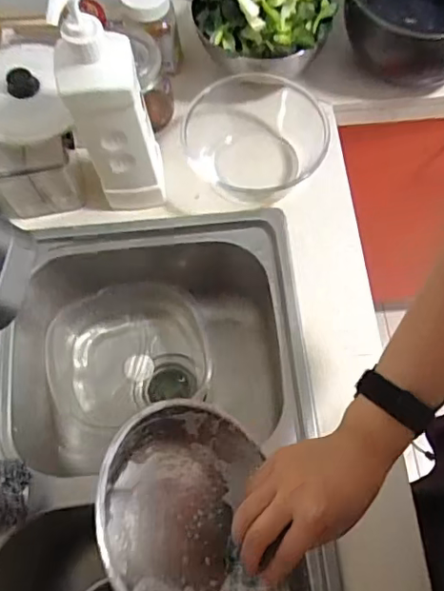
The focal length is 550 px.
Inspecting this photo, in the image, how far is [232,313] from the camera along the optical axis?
2.912 ft

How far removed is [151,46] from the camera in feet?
2.607

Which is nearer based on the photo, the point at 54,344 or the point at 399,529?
the point at 399,529

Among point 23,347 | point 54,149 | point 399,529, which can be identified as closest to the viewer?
point 399,529

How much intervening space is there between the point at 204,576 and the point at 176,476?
0.081 meters

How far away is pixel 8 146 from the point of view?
74.6 cm

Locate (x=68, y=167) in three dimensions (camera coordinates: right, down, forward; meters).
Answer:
(-0.184, -0.151, 0.757)

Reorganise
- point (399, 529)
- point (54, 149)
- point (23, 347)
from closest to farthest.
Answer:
point (399, 529) < point (54, 149) < point (23, 347)

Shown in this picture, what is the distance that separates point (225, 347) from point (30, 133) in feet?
1.225

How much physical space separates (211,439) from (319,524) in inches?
4.88

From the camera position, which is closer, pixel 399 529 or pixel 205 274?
pixel 399 529

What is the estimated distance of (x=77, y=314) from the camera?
2.864 feet

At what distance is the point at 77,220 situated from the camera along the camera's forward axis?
0.797m

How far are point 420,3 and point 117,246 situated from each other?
591 millimetres

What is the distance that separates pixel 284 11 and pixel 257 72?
0.080 meters

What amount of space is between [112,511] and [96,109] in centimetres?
44.0

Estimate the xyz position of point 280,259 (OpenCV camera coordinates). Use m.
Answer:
(0.086, -0.043, 0.760)

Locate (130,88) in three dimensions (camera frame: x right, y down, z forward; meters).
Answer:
(-0.088, -0.209, 0.634)

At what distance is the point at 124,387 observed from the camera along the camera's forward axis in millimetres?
853

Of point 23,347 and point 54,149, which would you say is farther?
point 23,347

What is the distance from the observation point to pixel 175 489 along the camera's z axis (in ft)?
1.424

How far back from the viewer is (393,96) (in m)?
0.846

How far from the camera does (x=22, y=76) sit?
0.748 meters
